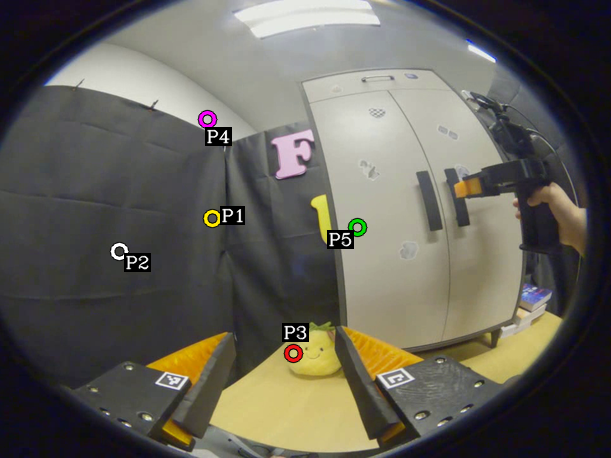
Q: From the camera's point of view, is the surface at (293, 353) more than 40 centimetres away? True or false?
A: True
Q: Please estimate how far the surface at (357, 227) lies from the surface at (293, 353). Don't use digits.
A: Fifty-two centimetres
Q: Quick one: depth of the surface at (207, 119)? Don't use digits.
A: One hundred fifty-three centimetres
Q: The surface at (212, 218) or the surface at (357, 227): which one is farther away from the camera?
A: The surface at (212, 218)
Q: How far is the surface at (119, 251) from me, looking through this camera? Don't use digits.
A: Fifty-three centimetres
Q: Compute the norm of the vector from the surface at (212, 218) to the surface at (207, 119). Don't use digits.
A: One hundred twenty-nine centimetres
